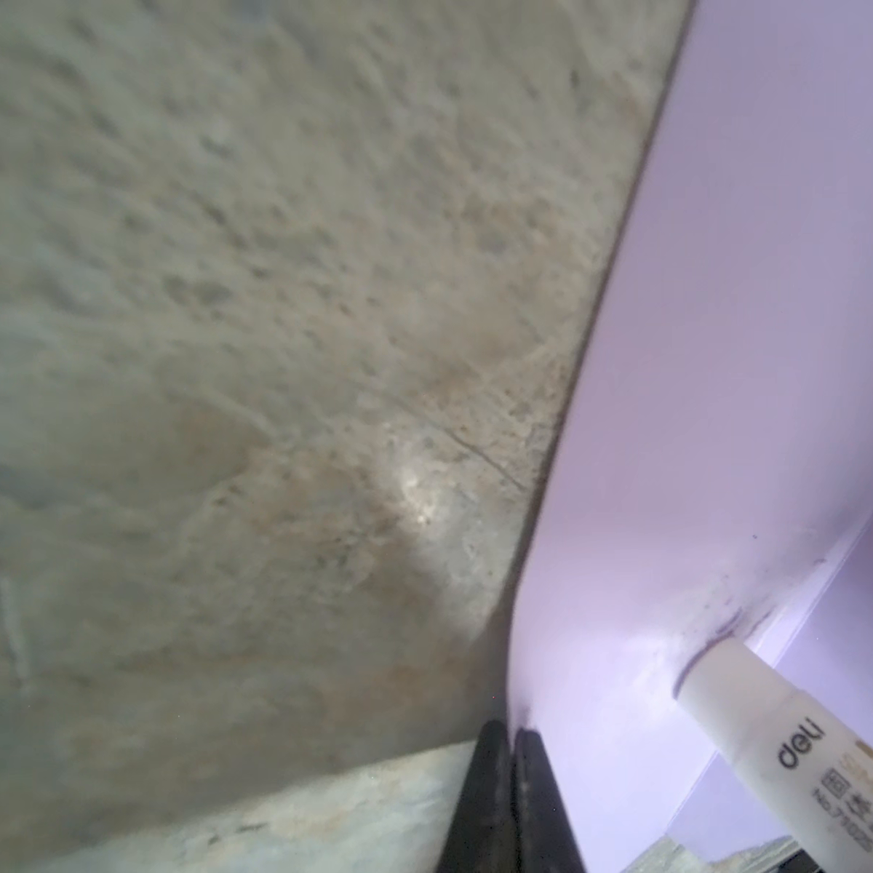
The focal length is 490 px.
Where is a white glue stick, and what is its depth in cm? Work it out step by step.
Pixel: (868, 826)
Endpoints: (794, 838), (870, 747)
Apparent size = √((870 - 794)² + (838 - 747)²) = 119 px
True size ≈ 2.4 cm
Distance from the camera = focal length · true size / apparent size = 490 · 2.4 / 119 = 9.9 cm
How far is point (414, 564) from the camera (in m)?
0.070
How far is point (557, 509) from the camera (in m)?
0.077
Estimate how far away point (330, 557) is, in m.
0.063
